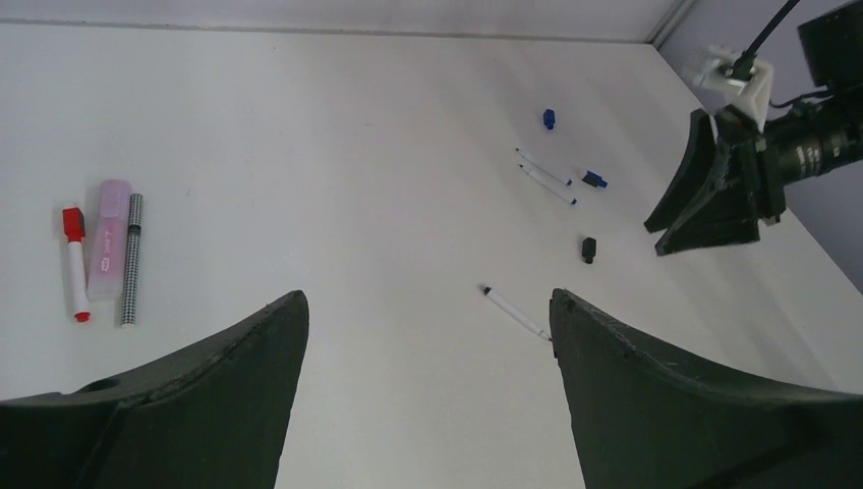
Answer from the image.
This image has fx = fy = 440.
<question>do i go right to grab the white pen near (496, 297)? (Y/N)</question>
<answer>Y</answer>
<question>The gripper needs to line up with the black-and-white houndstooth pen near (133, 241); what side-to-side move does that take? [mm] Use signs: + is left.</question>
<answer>261</answer>
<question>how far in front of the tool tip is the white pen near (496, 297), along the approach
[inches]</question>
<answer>6.6</answer>
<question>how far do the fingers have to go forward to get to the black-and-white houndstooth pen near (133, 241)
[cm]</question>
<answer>16.5</answer>
